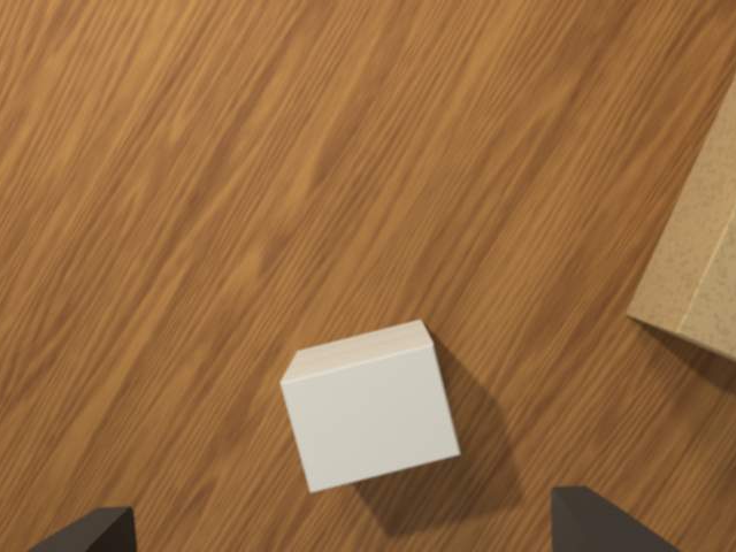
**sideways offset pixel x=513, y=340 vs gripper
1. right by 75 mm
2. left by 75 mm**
1

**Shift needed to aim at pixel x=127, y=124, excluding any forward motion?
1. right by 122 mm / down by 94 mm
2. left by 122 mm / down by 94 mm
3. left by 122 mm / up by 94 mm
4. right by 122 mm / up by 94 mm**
3

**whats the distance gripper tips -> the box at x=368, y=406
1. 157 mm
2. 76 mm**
1

